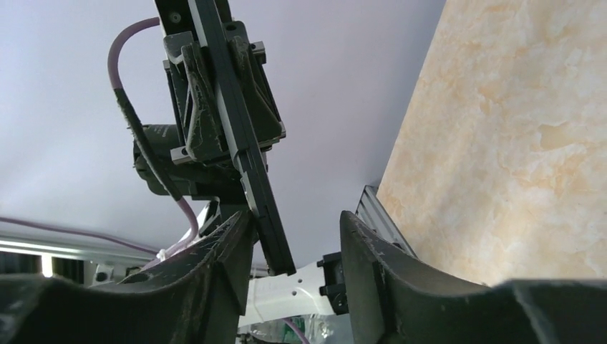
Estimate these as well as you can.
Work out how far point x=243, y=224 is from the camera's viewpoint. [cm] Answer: 12.1
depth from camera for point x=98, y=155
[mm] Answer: 659
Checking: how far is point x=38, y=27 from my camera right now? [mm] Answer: 544
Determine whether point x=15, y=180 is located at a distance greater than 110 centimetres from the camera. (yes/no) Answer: No.
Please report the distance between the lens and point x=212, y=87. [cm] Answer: 14.9
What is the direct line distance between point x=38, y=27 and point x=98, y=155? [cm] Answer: 24.9
